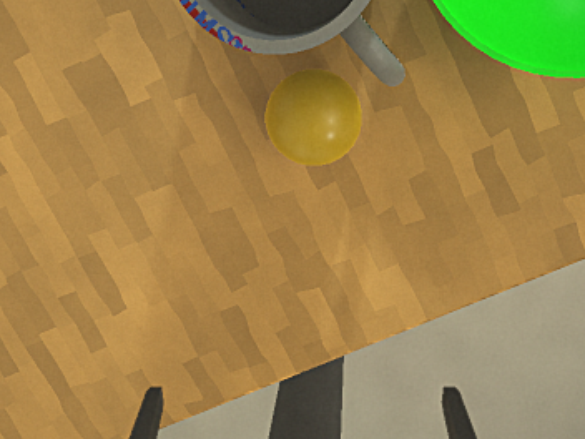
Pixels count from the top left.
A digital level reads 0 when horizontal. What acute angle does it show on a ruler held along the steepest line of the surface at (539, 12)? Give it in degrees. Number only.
43
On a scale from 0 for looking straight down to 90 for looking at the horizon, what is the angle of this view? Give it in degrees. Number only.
18
